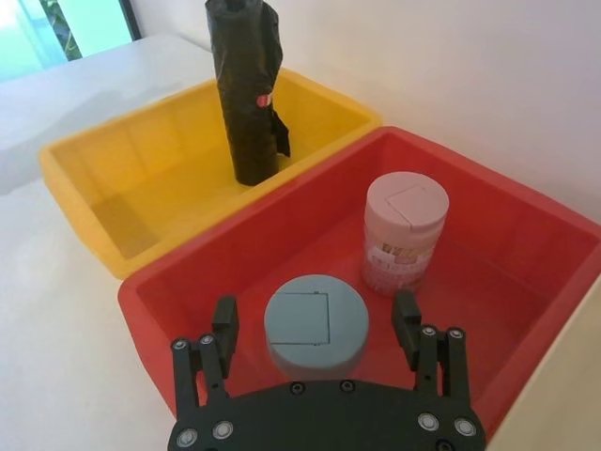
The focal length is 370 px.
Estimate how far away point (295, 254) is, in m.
0.295
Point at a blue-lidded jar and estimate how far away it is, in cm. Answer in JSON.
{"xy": [315, 323], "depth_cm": 16.8}
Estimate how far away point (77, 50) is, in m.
1.943
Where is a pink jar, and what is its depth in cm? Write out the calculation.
Location: (403, 230)
Opposite edges: (364, 228), (438, 237)
Size in the image = sqrt((438 - 364)^2 + (237 - 228)^2) = 75 px
True size ≈ 4.5 cm
Distance from the camera = focal length * true size / size in the image = 370 * 4.5 / 75 = 22.2 cm
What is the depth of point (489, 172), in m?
0.257
